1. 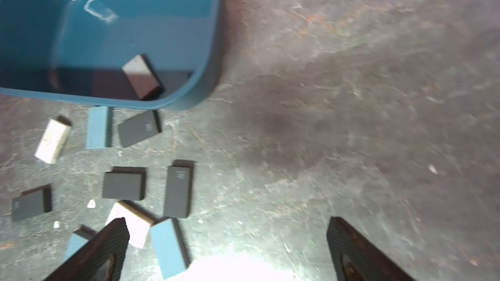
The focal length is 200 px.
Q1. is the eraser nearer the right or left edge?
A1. left

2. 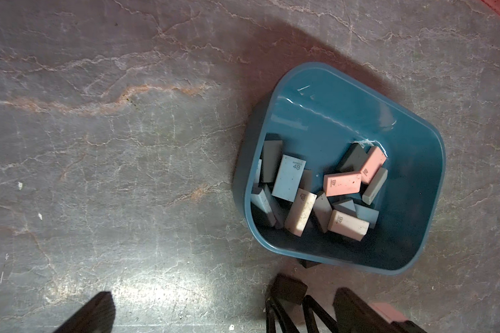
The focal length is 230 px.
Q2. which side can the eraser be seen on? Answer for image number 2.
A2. right

